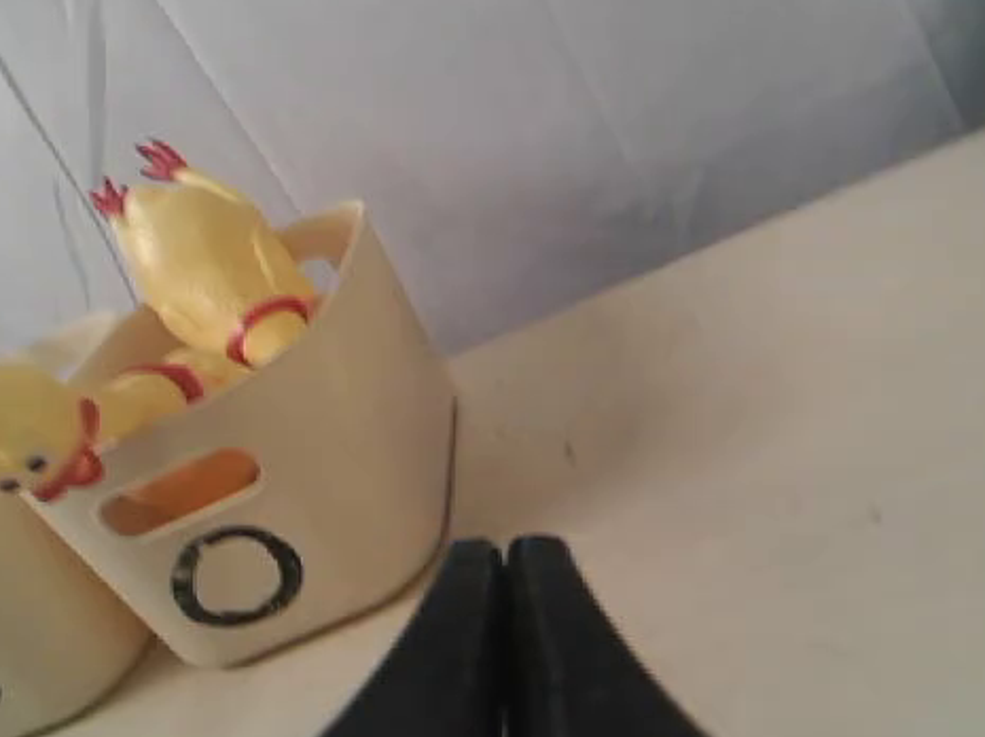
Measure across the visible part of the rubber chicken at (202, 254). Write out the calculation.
True size: about 8.4 cm
Opposite edges: (145, 299), (259, 211)
Size in the image = sqrt((259 - 145)^2 + (299 - 211)^2) = 144 px
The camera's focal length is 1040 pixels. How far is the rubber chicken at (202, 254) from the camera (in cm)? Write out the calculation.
Distance from the camera = focal length * true size / size in the image = 1040 * 8.4 / 144 = 60.7 cm
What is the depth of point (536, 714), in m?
0.083
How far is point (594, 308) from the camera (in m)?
0.684
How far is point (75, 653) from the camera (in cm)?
54.0
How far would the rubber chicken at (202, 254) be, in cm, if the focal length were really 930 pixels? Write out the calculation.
Distance from the camera = focal length * true size / size in the image = 930 * 8.4 / 144 = 54.2 cm
